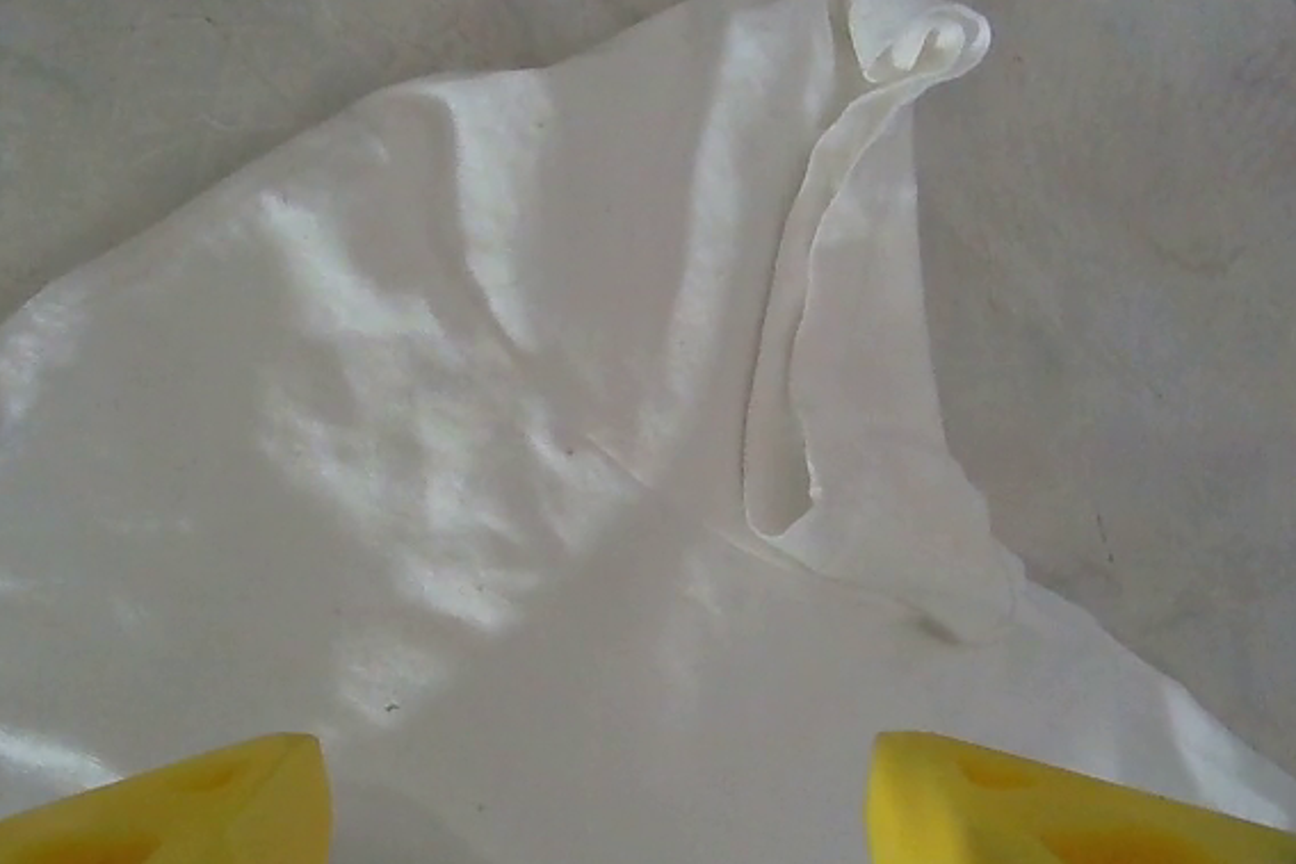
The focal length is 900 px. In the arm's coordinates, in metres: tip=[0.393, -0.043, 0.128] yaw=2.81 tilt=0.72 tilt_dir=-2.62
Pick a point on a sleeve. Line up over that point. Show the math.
Sleeve: pixel (854, 349)
Going straight down, the gripper lands at: (339, 644)
Offset right in the image ~ 0.141 m
Offset up in the image ~ 0.071 m
Image right, in the arm's axes = (cos(yaw), sin(yaw)) = (cos(2.81), sin(2.81)) = (-0.946, 0.326)
Image up, in the arm's axes = (-sin(yaw), cos(yaw)) = (-0.326, -0.946)
Move = offset right * image right + offset up * image up = 0.141 * (-0.946, 0.326) + 0.071 * (-0.326, -0.946) = (-0.157, -0.021) m
Goal = tip + move = (0.393, -0.043) + (-0.157, -0.021) = (0.236, -0.064) m
Length of the move = sqrt((-0.157)**2 + (-0.021)**2) = 0.158 m
Lined up before moving (within 0.02 m)? 0.158 >= 0.02, so no
